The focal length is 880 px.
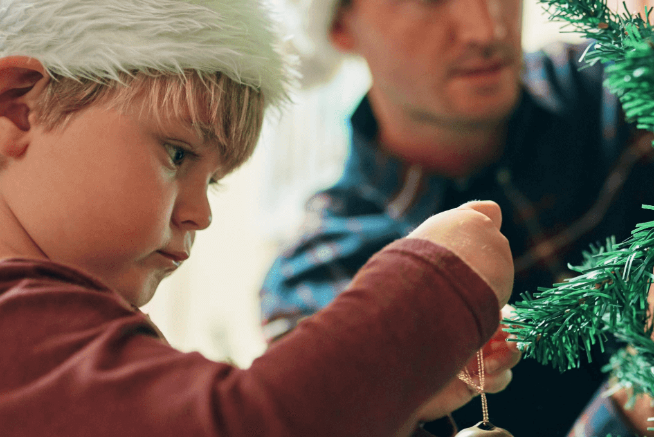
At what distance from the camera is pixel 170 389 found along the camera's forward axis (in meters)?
0.44

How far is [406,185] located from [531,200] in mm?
184

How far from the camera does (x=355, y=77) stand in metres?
2.40

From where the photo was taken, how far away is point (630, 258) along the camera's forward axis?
47 cm

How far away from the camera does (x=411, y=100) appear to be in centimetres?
119

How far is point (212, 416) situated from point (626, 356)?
9.7 inches

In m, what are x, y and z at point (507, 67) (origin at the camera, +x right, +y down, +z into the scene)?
(0.23, -0.19, 1.10)

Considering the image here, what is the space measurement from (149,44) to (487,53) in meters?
0.61

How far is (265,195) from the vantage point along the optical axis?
106 inches

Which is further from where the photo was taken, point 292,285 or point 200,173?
point 292,285

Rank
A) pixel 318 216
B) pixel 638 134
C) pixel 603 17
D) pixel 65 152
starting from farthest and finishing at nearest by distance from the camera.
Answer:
pixel 318 216
pixel 638 134
pixel 65 152
pixel 603 17

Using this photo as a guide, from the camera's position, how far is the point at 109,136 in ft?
1.89

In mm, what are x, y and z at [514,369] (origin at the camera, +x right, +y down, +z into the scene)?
(178, 142, 827)

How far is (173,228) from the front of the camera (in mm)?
606

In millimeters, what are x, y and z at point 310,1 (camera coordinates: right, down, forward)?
(-24, -330, 1329)

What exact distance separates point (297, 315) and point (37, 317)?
1.97ft

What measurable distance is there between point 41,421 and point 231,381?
99mm

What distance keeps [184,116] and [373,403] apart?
26 cm

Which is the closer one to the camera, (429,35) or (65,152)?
(65,152)

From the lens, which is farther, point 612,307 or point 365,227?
point 365,227

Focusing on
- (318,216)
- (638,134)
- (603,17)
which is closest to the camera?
(603,17)

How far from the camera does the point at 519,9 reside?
116 cm

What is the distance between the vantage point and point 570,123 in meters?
1.11
